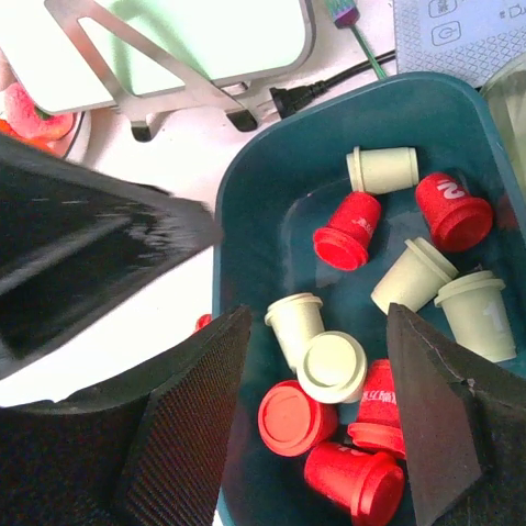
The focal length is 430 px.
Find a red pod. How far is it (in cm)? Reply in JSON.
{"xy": [340, 242], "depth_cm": 26.2}
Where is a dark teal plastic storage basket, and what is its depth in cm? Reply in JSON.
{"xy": [282, 189], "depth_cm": 30.9}
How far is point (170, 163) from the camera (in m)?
0.413
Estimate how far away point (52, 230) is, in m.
0.130
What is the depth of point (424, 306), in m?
0.249
